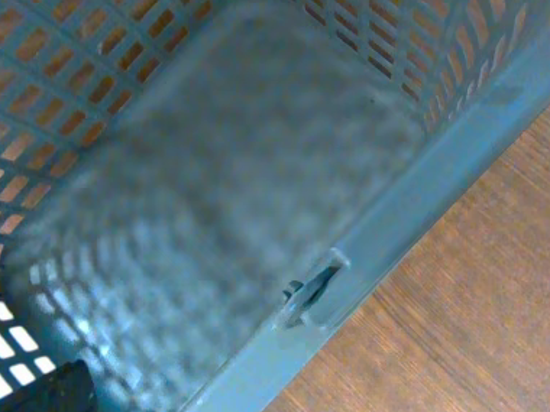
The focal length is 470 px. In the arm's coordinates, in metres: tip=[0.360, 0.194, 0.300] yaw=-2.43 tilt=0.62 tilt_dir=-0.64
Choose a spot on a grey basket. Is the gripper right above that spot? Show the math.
Grey basket: pixel (34, 52)
Spot straight below the gripper: (384, 313)
Gap right in the picture ≈ -0.233 m
Gap up in the picture ≈ 0.177 m
Picture right, in the arm's axes = (cos(yaw), sin(yaw)) = (cos(-2.43), sin(-2.43)) = (-0.757, -0.653)
Picture up, in the arm's axes = (-sin(yaw), cos(yaw)) = (0.653, -0.757)
Move = gap right × picture right + gap up × picture up = -0.233 × (-0.757, -0.653) + 0.177 × (0.653, -0.757) = (0.292, 0.018) m
Goal = tip + move = (0.360, 0.194) + (0.292, 0.018) = (0.652, 0.212) m
Length of the move = √(0.292² + 0.018²) = 0.293 m
Lined up (within 0.02 m)? 0.293 ≥ 0.02, so no
